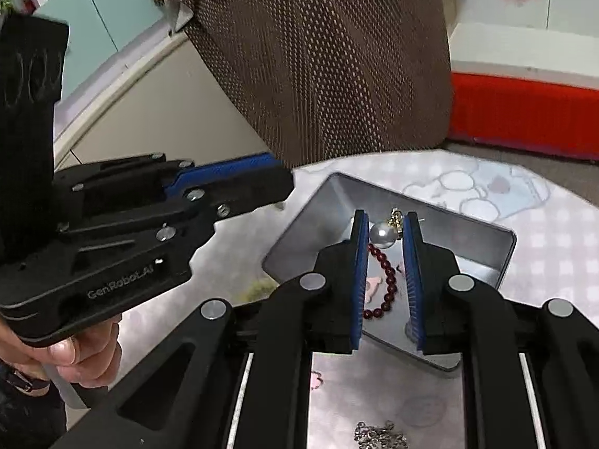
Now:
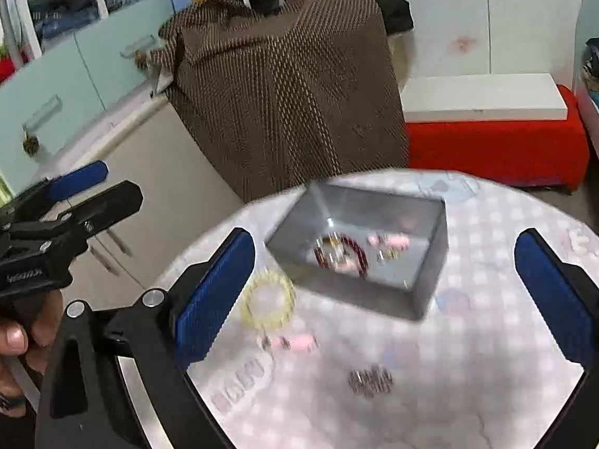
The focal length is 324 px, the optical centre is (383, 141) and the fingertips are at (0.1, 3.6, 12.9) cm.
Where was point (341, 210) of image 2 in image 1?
[370, 207]
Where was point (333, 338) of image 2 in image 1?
[343, 379]
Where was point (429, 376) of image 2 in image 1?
[454, 443]
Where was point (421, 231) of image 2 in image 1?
[479, 255]
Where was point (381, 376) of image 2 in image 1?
[394, 434]
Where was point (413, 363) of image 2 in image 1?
[436, 425]
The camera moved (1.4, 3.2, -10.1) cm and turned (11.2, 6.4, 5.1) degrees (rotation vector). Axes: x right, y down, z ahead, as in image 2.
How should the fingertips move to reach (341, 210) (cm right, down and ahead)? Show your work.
Match in image 1: (370, 207)
Lens distortion: small
With the camera's turn undone = (370, 207) rotated by (-11.2, -6.4, -5.1) degrees = (341, 280)
Disparity in y = 280 - 210 = 70 px
Pixels from centre = 280 - 141 = 139 px
Depth = (focal length * move down - pixels from centre * move ahead) / disparity = (324 * 3.2 - 139 * (-10.1)) / 70 = (1036.8 - (-1403.9)) / 70 = 2440.7 / 70 = 34.9 cm
Right of the camera ~ -4.6 cm
Down from the camera ~ 7.7 cm
Offset = (right, down, depth) - fingertips = (-4.6, 7.7, 34.9) - (0.1, 3.6, 12.9) = (-4.7, 4.1, 22.0) cm
Would closing now pinch that exact spot? no
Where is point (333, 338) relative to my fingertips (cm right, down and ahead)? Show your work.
Match in image 1: (343, 379)
Lens distortion: too large to triangulate
Estimated depth ~ 24.7 cm
Right of the camera ~ -4.5 cm
Down from the camera ~ 17.6 cm
Offset = (right, down, depth) - fingertips = (-4.5, 17.6, 24.7) - (0.1, 3.6, 12.9) = (-4.6, 14.0, 11.8) cm
Would closing now pinch that exact spot? no
